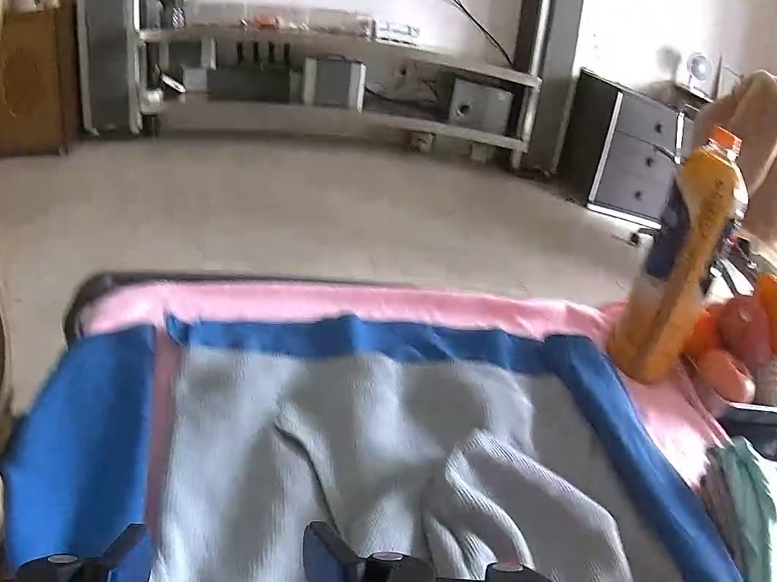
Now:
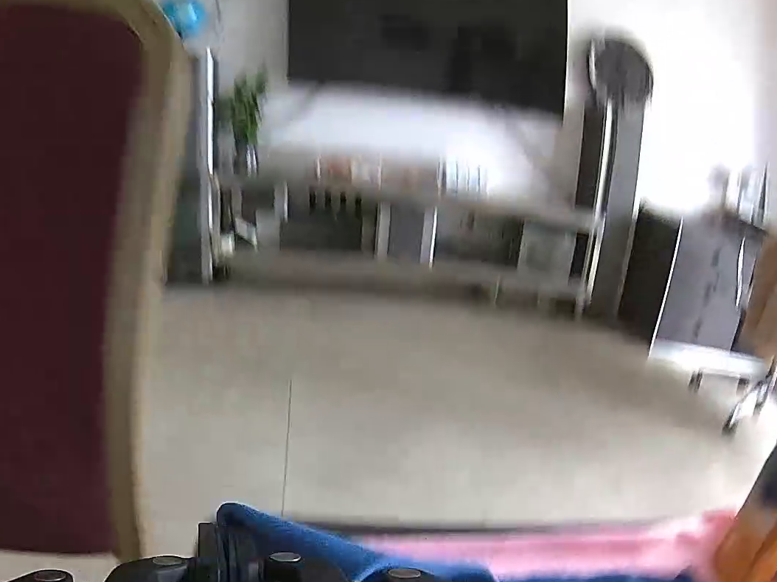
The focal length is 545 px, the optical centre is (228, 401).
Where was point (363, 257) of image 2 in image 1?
[291, 106]
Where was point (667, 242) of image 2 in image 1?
[606, 103]
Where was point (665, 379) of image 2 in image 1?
[602, 231]
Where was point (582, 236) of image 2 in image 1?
[517, 91]
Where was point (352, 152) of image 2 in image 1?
[280, 9]
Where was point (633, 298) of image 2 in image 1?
[571, 156]
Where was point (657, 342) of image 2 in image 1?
[595, 197]
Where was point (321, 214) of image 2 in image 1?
[249, 66]
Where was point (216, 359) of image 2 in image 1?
[140, 201]
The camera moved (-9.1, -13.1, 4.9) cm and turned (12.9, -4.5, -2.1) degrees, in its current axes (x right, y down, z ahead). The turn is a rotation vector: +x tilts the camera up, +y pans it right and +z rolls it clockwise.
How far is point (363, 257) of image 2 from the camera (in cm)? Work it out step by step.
Same point in image 1: (291, 106)
Lens distortion: too large to triangulate
Estimated depth ≈ 207.7 cm
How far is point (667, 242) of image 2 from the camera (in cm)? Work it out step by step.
Same point in image 1: (606, 103)
Lens distortion: too large to triangulate
Estimated depth ≈ 160.0 cm
